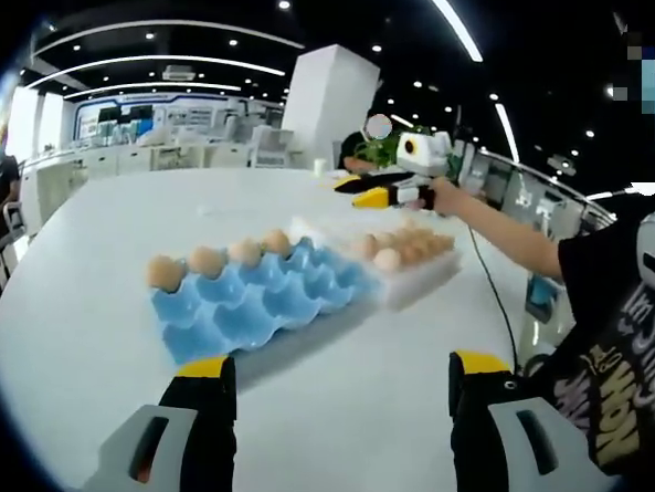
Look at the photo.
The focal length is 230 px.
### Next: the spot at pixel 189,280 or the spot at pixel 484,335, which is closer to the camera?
The spot at pixel 189,280

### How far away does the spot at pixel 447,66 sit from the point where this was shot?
~2.534 meters

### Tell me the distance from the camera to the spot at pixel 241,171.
~0.917 meters

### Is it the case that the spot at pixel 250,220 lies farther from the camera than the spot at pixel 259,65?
No

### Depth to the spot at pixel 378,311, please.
~0.277 meters

